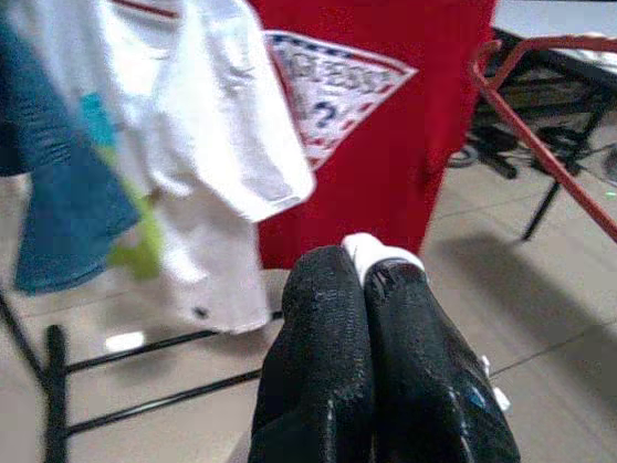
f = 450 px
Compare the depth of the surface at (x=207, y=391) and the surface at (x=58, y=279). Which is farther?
the surface at (x=207, y=391)

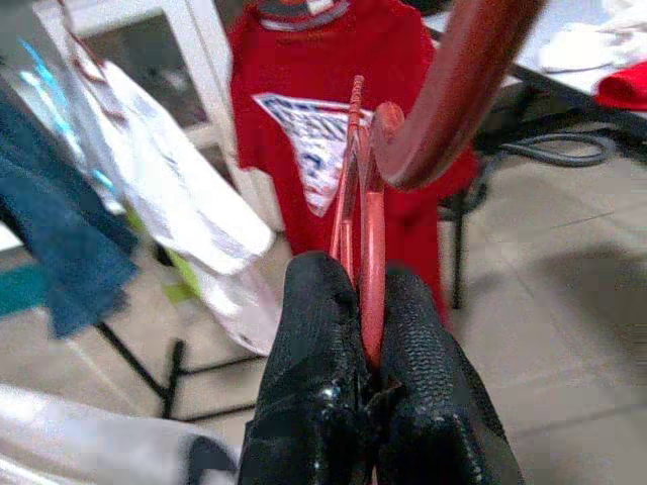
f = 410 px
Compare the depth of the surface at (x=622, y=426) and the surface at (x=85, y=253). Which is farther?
the surface at (x=622, y=426)

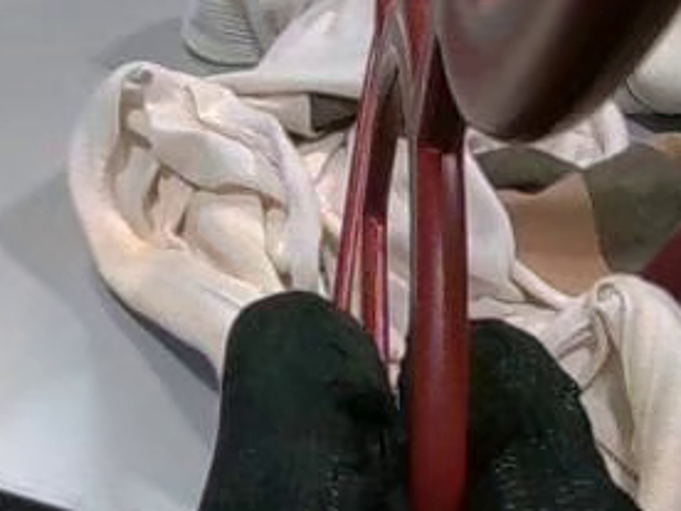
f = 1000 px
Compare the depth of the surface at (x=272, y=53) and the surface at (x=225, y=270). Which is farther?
the surface at (x=272, y=53)

